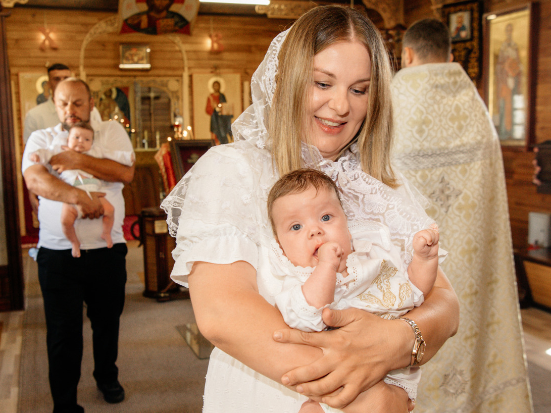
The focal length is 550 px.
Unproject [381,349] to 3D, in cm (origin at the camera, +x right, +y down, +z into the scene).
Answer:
(20, 27, 105)

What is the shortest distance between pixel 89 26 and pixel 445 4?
6.24 m

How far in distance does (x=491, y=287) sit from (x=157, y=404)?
2121mm

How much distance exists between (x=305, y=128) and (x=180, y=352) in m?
3.40

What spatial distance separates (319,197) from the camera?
116cm

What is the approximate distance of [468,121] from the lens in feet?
7.96

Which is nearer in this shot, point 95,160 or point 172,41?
point 95,160

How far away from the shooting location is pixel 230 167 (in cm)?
118

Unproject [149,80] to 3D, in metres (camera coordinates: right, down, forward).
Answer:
(-2.43, -2.45, 10.50)

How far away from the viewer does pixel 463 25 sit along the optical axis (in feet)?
23.7

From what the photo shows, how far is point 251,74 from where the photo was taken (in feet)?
36.8

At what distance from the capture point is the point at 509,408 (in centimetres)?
249

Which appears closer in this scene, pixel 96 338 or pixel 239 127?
pixel 239 127

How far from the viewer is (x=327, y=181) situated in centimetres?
121

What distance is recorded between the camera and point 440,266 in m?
2.43

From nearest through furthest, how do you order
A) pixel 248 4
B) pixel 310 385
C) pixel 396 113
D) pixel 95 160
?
pixel 310 385 → pixel 396 113 → pixel 95 160 → pixel 248 4

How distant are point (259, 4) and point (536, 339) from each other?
275 inches

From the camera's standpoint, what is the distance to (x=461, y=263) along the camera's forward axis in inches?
94.7

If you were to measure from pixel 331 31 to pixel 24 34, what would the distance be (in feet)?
32.4

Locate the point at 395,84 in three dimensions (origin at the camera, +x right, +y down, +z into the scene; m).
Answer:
(0.53, -0.54, 2.41)

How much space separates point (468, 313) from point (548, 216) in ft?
12.3

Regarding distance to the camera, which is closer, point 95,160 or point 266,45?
point 95,160

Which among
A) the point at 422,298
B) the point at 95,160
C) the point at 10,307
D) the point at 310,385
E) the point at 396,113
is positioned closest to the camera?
the point at 310,385
